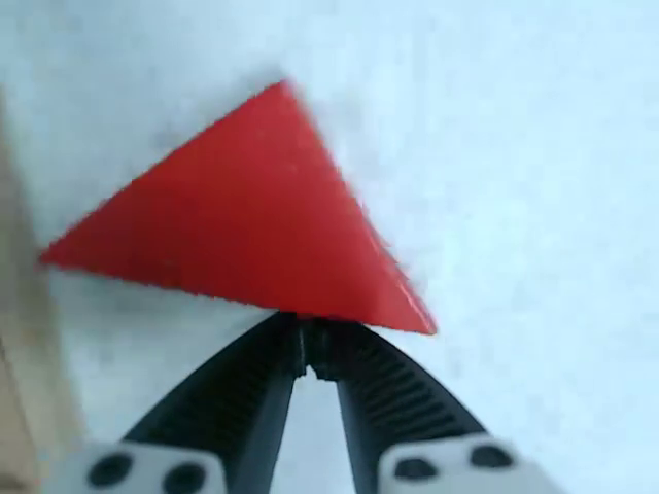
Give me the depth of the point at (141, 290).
12.5 cm
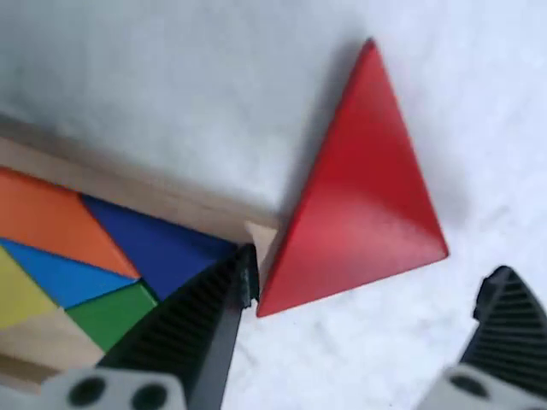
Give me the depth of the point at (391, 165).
11.1 cm
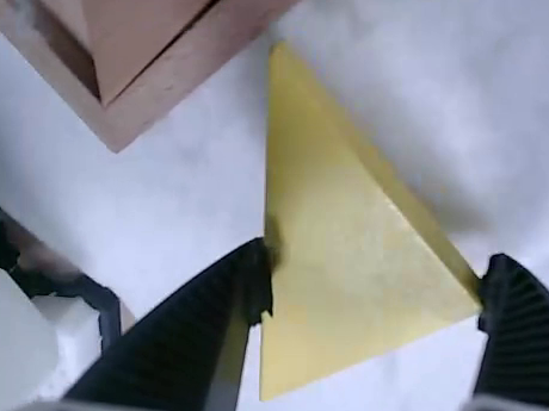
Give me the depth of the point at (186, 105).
13.8 cm
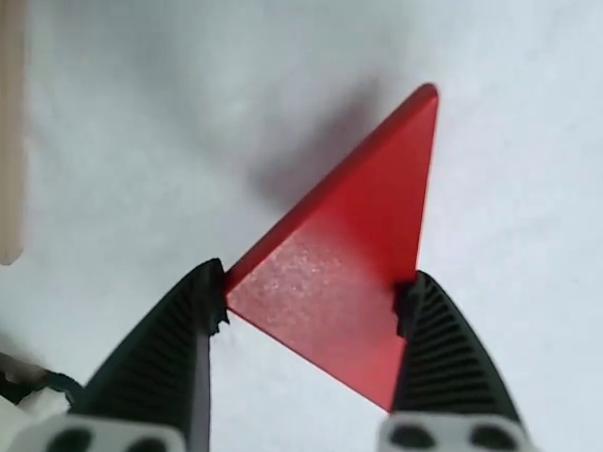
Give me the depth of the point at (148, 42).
12.7 cm
